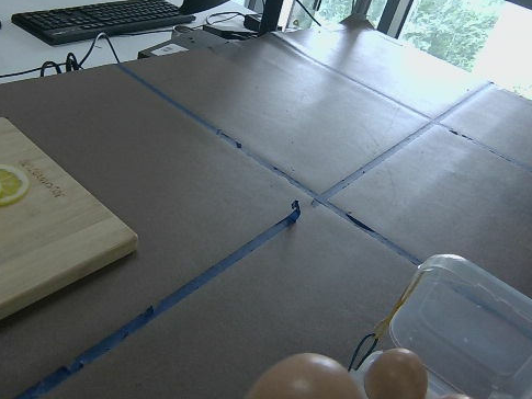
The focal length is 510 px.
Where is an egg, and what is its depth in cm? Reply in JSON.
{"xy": [307, 384], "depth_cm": 14.8}
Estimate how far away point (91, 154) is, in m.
0.588
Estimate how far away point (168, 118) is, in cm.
69.9
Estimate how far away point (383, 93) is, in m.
0.983
